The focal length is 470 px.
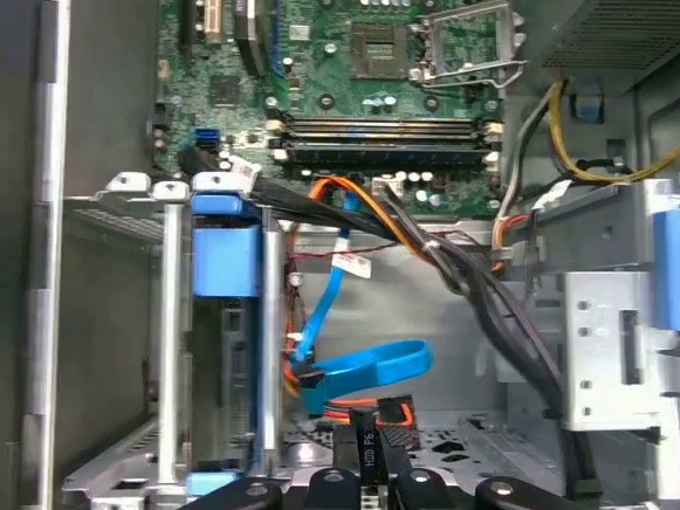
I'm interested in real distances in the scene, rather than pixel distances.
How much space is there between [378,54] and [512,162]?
12.4 cm

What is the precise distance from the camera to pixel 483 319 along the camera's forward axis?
224mm

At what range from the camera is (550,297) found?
25.6 centimetres

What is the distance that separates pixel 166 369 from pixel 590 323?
163mm

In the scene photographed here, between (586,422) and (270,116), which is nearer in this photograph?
(586,422)

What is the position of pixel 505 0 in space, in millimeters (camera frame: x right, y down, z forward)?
(112, -173, 317)

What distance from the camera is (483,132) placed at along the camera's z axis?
31.9 centimetres

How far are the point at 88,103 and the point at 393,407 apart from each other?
184 mm

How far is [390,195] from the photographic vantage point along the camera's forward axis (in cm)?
28.8

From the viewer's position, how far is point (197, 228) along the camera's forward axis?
18.1 cm

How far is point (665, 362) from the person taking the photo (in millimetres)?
176

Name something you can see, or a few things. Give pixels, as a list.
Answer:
- flat blue ribbon cable [371, 365]
- small black cable plug [371, 431]

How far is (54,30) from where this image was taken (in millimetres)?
173

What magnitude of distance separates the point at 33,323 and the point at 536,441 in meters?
0.27

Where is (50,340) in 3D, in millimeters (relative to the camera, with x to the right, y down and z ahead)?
(-104, 31, 164)

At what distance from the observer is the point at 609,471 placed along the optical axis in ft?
0.63

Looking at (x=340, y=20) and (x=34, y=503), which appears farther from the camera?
(x=340, y=20)

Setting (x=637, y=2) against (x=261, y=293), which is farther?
(x=637, y=2)
